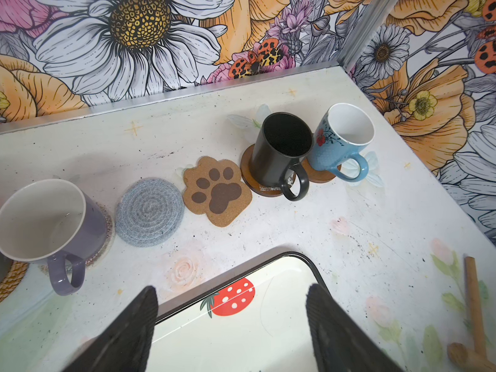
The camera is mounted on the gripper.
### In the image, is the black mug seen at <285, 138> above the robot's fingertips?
Yes.

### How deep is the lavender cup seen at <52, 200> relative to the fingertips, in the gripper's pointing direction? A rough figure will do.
17 centimetres.

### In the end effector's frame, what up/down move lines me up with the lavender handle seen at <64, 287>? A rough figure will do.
You'd move 11 centimetres down.

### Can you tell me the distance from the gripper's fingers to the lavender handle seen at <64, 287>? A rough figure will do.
Estimated at 23 centimetres.

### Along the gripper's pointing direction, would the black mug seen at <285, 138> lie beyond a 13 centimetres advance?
yes

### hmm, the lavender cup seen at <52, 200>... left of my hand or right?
From what I can see, left.

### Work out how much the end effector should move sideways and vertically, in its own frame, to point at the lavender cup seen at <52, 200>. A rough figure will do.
Go 23 centimetres left and 6 centimetres down.

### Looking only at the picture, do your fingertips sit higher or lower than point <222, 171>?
The fingertips are lower in the picture.

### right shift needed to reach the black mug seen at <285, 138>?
yes

